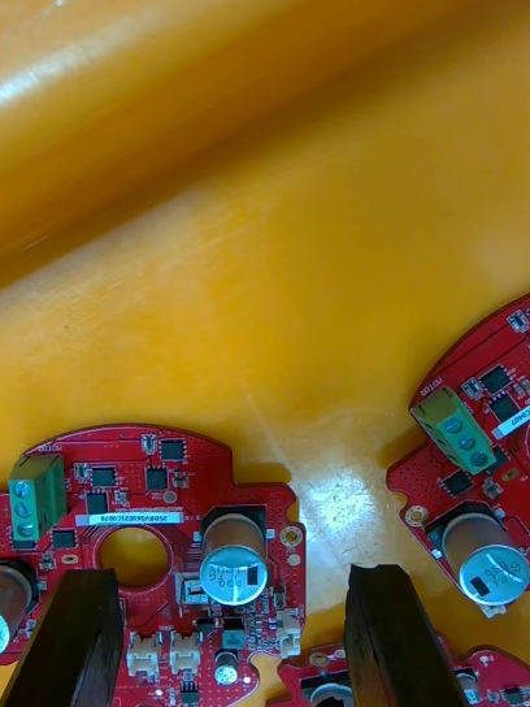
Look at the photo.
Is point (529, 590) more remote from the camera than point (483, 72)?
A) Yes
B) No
A)
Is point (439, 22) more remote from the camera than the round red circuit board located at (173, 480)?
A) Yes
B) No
B)
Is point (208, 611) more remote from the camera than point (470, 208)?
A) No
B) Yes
B)
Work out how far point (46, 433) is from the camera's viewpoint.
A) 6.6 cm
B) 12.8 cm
B)
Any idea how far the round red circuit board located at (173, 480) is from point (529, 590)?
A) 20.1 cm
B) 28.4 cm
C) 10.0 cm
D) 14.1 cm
C)
